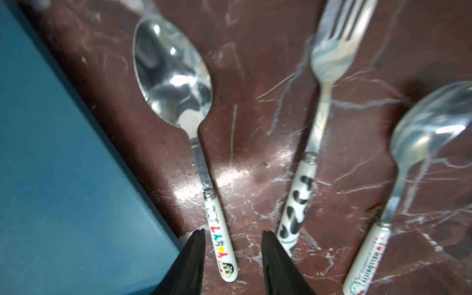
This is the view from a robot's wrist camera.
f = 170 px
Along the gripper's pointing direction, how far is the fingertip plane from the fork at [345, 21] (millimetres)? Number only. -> 39
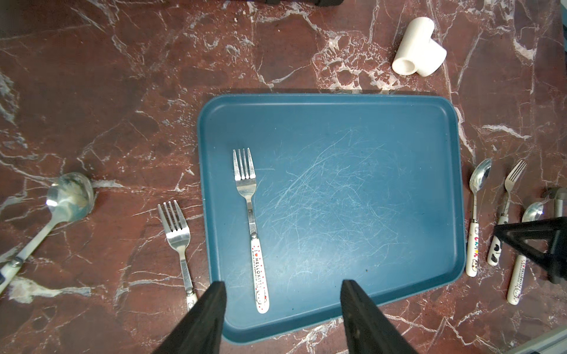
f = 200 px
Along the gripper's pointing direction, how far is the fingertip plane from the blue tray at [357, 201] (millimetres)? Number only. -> 166
